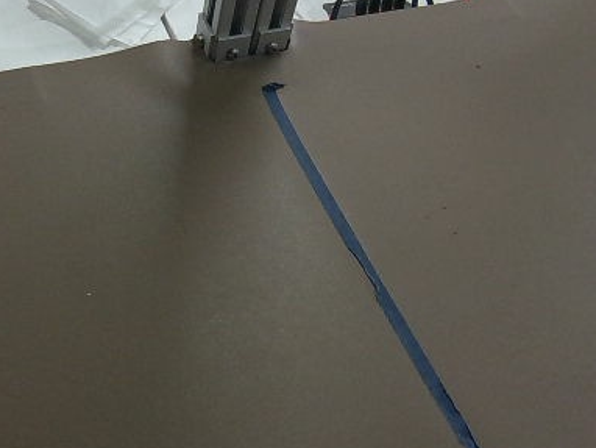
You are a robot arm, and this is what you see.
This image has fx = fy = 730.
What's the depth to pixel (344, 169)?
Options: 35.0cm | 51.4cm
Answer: 51.4cm
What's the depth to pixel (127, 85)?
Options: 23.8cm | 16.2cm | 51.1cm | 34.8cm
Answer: 51.1cm
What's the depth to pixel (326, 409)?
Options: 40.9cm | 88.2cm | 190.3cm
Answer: 40.9cm
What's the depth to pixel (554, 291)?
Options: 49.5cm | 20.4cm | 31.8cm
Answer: 49.5cm
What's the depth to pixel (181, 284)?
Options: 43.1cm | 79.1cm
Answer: 43.1cm
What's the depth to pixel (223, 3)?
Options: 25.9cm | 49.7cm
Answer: 49.7cm
